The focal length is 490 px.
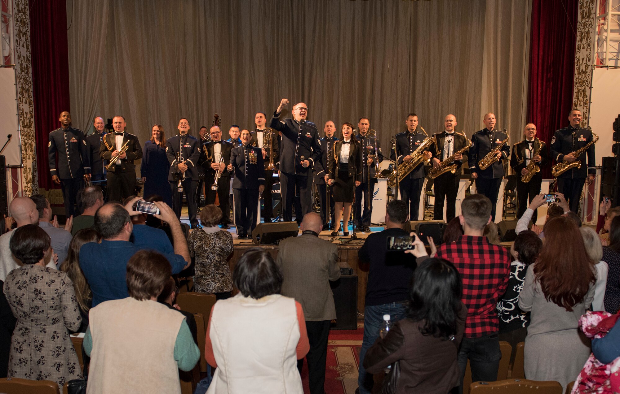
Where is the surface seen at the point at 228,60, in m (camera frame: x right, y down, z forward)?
(-1.82, -3.05, 10.99)

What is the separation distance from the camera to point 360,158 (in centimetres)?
630

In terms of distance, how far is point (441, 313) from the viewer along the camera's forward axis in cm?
194

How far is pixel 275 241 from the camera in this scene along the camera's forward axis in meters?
5.74

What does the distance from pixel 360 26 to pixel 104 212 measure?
31.2 feet

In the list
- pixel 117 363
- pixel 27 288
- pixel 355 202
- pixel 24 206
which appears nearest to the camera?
pixel 117 363

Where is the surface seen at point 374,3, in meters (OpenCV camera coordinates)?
(1.44, -4.31, 10.94)

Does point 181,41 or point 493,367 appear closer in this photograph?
point 493,367

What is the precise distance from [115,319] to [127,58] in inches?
386

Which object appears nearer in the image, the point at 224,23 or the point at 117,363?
the point at 117,363

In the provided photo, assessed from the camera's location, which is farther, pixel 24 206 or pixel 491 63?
pixel 491 63

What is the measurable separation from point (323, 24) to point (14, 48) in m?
6.09

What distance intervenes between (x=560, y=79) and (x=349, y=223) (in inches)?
215

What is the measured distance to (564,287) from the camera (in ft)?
8.51

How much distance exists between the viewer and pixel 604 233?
479 cm

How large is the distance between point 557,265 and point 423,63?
9124mm

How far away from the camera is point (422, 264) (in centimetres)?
202

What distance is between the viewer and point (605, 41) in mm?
8578

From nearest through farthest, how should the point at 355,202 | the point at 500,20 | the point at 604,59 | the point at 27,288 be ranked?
1. the point at 27,288
2. the point at 355,202
3. the point at 604,59
4. the point at 500,20

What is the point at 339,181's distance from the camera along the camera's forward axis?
650cm

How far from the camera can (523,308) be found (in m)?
2.78

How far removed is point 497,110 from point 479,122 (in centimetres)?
45

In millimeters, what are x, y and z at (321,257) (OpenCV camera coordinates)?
(78, 398, 3209)
